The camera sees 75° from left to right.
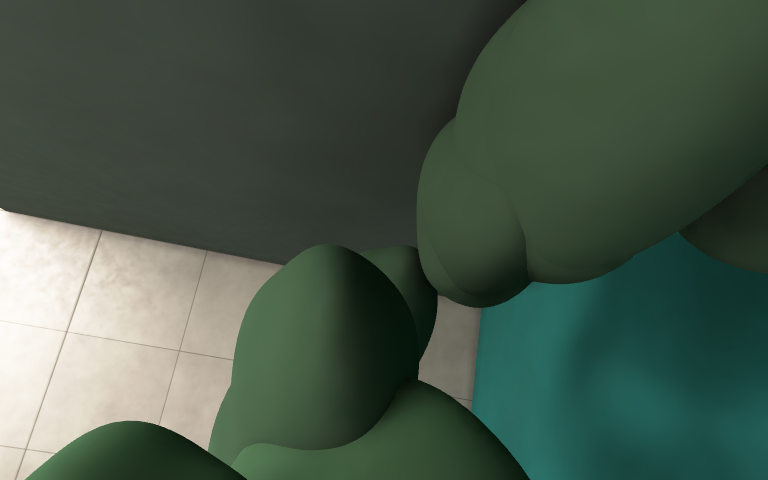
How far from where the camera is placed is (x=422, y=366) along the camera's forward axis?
7.457 ft

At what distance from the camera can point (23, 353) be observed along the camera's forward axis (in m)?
2.009

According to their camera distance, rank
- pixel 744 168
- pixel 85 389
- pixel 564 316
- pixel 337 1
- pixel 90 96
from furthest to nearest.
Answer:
pixel 85 389
pixel 564 316
pixel 90 96
pixel 337 1
pixel 744 168

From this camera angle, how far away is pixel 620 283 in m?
1.354

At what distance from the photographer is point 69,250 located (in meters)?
2.146

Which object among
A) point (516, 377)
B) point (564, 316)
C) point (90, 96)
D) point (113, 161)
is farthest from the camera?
point (516, 377)

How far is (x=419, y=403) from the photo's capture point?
544mm

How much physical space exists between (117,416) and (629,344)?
74.62 inches

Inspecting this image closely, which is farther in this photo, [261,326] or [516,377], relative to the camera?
[516,377]

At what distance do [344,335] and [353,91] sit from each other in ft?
1.697

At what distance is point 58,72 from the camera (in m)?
0.989

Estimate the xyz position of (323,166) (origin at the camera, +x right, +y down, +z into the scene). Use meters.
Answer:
(-0.146, -0.178, 1.210)

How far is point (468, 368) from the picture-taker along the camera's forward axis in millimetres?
2307

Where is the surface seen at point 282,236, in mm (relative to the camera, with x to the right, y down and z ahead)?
(-374, -13, 1845)

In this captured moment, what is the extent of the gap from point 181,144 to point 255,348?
80.4cm

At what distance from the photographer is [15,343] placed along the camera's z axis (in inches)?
79.29

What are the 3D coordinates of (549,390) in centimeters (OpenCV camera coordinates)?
(53.2, 48.4, 161.0)

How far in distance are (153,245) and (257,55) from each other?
5.347 feet

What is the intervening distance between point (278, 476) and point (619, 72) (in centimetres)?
46.5

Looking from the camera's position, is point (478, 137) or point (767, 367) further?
point (767, 367)

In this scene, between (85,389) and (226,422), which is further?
(85,389)

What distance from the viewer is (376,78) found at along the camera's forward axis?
844 millimetres

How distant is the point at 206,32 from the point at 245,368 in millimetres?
540
